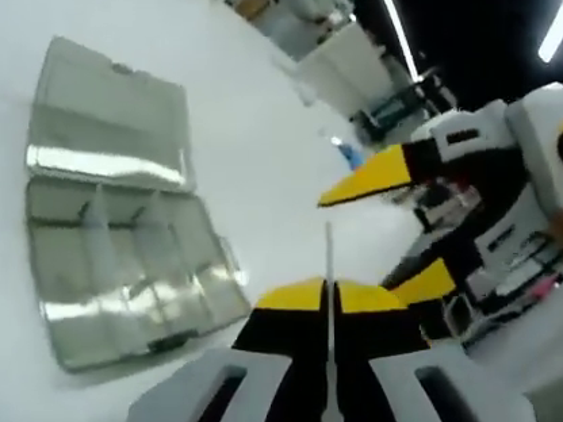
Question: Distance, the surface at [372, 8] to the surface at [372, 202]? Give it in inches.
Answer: About 167.6in, straight-line.

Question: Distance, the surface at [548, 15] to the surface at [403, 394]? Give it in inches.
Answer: About 136.0in, straight-line.

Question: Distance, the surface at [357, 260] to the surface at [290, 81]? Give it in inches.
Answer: About 32.5in, straight-line.

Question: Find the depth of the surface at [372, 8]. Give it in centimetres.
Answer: That's 360.4cm.

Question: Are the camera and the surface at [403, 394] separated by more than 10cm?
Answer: No.

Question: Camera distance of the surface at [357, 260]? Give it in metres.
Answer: I'd say 0.595m.

